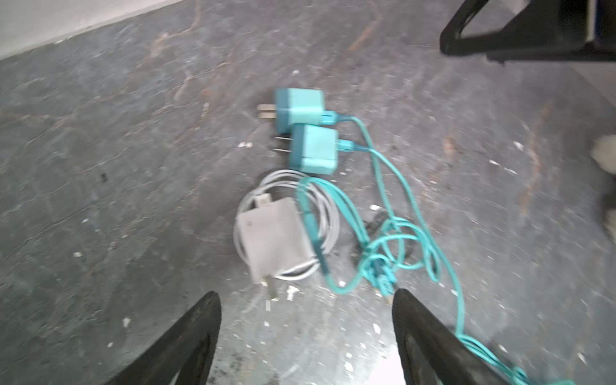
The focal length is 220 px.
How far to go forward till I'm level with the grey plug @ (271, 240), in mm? 72 millimeters
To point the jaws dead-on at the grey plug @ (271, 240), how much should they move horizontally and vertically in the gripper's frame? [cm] 2.7 centimeters to the left / 2.7 centimeters down
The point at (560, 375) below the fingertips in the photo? yes
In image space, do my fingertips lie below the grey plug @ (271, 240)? yes
